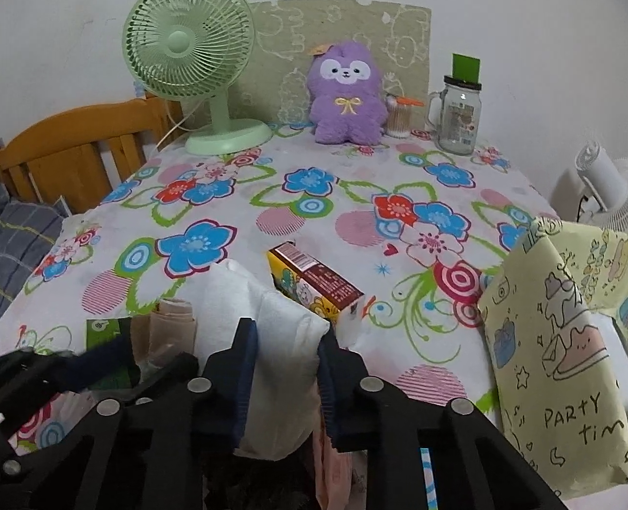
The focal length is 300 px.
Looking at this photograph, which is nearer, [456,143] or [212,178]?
[212,178]

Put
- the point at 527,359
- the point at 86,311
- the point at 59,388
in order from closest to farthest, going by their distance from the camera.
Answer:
the point at 59,388, the point at 527,359, the point at 86,311

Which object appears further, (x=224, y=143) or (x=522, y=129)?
(x=522, y=129)

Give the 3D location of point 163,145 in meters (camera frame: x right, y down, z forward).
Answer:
(-0.350, -0.262, 0.611)

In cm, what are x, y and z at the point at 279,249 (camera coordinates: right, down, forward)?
(-2.4, -0.3, 20.4)

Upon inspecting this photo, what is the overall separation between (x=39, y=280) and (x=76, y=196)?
2.248 ft

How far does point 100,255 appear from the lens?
0.276 meters

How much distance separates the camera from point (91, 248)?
28.6 centimetres

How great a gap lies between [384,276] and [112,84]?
770 millimetres

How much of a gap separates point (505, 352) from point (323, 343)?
13.6 centimetres

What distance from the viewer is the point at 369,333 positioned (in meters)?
0.210

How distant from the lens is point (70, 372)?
0.098 m

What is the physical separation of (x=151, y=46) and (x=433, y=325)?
50.0 centimetres

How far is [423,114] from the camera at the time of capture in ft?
1.881

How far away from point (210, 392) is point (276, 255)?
134 millimetres

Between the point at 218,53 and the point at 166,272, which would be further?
the point at 218,53

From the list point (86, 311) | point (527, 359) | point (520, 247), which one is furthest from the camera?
point (86, 311)

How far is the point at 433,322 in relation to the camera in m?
0.215

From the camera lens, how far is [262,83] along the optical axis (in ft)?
1.839

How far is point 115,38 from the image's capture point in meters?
0.456

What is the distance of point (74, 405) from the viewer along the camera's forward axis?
0.476 feet

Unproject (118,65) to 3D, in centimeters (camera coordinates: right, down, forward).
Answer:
(-46.3, -46.9, 50.5)

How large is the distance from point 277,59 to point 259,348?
0.606 m
